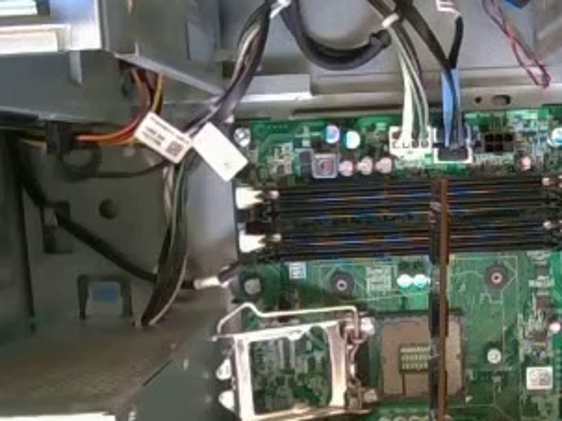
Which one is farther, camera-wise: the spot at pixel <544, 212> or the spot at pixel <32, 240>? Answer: spot at pixel <32, 240>
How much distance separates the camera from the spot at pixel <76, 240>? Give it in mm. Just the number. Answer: 382
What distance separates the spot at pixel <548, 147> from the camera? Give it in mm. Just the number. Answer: 334
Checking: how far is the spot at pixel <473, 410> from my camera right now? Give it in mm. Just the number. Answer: 349
